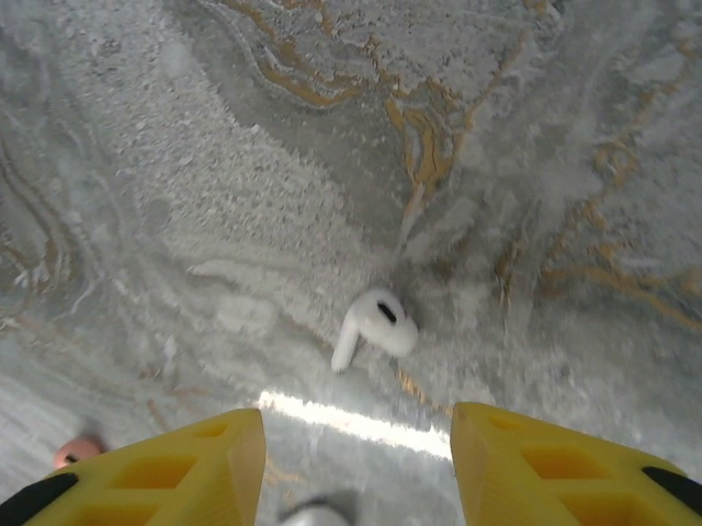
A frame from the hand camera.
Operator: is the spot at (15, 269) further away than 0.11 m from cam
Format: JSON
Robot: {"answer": true}
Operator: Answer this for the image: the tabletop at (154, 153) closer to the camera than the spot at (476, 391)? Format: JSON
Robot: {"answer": false}
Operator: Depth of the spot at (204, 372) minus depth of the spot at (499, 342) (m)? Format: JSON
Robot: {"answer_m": 0.033}
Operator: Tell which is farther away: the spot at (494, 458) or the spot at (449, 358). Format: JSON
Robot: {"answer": "spot at (449, 358)"}
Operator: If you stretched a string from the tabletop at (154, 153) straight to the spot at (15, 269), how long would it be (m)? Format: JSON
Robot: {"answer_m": 0.090}
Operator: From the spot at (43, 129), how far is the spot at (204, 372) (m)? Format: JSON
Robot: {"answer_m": 0.116}
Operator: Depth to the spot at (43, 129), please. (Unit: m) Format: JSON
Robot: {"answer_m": 0.169}
